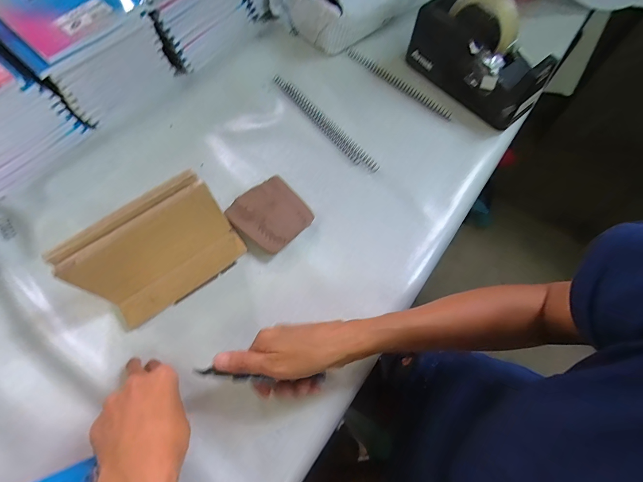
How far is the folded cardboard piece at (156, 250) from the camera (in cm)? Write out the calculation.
Edge pixels: (55, 276), (205, 184)
Physical span ≈ 19.0 cm
Span in pixels = sqrt((205 - 55)^2 + (276 - 184)^2) = 176 px
Focal length ≈ 330 px
Depth = focal length * physical span / span in pixels = 330 * 19.0 / 176 = 35.6 cm
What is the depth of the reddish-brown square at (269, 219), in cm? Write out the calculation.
Edge pixels: (242, 236), (293, 191)
Physical span ≈ 8.9 cm
Span in pixels = sqrt((293 - 242)^2 + (236 - 191)^2) = 68 px
Depth = focal length * physical span / span in pixels = 330 * 8.9 / 68 = 43.2 cm
